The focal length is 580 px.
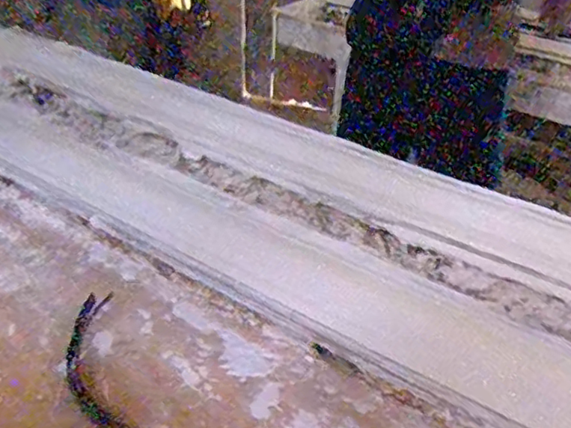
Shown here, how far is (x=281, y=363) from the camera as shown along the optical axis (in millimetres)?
506

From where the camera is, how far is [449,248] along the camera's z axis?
59.1 cm

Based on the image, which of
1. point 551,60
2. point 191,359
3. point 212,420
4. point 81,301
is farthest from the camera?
point 551,60

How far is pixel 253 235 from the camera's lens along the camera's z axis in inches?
23.94

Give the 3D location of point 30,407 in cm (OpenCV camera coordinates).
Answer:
(-20.2, 15.3, 46.0)

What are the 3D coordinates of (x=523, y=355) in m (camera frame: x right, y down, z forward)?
(0.202, 0.121, 0.482)

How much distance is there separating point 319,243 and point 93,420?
264 millimetres

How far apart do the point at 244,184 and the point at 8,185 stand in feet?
0.918

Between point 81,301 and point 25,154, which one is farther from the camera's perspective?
point 25,154

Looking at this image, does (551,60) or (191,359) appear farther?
(551,60)

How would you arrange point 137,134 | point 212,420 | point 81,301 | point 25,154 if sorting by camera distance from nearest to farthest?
point 212,420 < point 81,301 < point 137,134 < point 25,154

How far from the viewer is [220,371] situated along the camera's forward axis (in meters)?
0.494

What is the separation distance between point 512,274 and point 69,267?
0.448 meters

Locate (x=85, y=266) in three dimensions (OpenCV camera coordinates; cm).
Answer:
(-20.9, 5.5, 60.8)

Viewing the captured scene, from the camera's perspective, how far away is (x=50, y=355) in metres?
0.503

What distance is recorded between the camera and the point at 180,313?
1.816 ft

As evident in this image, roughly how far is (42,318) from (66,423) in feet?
0.417

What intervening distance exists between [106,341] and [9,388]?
0.273 ft

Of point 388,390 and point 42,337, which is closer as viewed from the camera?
point 388,390

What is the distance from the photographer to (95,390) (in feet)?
1.555

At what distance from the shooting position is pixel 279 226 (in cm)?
61.0

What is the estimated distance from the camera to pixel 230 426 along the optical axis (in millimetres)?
450

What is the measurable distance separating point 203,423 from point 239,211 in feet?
0.784
